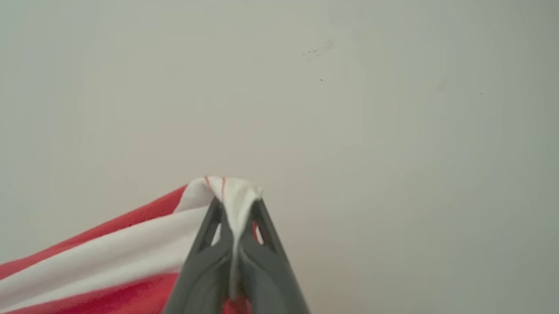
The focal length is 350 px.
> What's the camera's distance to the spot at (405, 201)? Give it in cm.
It's 39.0 centimetres away.
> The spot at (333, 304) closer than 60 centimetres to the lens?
Yes
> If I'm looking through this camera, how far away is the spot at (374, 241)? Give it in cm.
About 39.2 centimetres.
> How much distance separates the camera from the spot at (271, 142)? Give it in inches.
Depth: 16.5 inches.
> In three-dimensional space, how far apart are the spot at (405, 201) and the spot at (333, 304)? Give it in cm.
About 14.6 centimetres.
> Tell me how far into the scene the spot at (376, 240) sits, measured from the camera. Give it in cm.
Approximately 39.2 centimetres.
